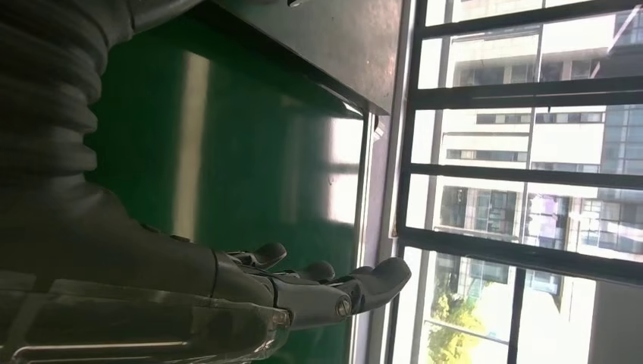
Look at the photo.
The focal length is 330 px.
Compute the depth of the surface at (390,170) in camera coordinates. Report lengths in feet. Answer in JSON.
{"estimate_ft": 8.3}
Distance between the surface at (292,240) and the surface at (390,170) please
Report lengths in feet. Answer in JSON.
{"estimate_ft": 6.9}
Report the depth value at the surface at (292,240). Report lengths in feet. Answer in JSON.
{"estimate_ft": 1.7}
